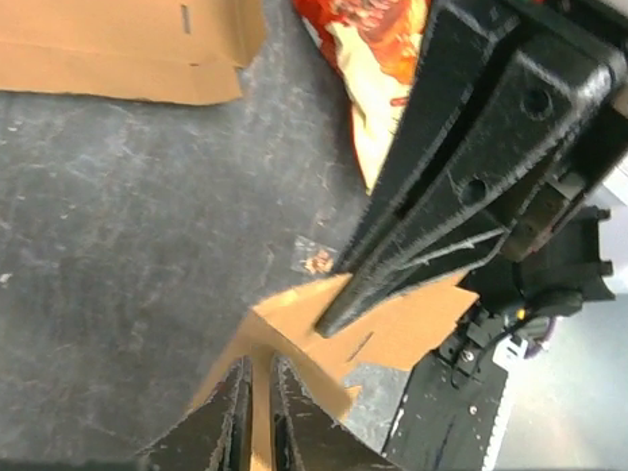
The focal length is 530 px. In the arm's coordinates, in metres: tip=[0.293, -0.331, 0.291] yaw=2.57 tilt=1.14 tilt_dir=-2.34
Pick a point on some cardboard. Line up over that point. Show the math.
Cardboard: pixel (137, 35)
Where the gripper would land: (122, 401)
Error right in the picture ≈ -0.007 m, ignoring height (the point only appears right of the landing spot because of the viewpoint)
Error up in the picture ≈ 0.313 m
Picture right, in the arm's axes = (cos(yaw), sin(yaw)) = (cos(2.57), sin(2.57)) = (-0.841, 0.541)
Picture up, in the arm's axes = (-sin(yaw), cos(yaw)) = (-0.541, -0.841)
Move = error right × picture right + error up × picture up = -0.007 × (-0.841, 0.541) + 0.313 × (-0.541, -0.841) = (-0.163, -0.267) m
Target = tip + move = (0.293, -0.331) + (-0.163, -0.267) = (0.130, -0.598) m
Distance to move = √((-0.163)² + (-0.267)²) = 0.313 m
Lined up to begin with (within 0.02 m)? 0.313 ≥ 0.02, so no
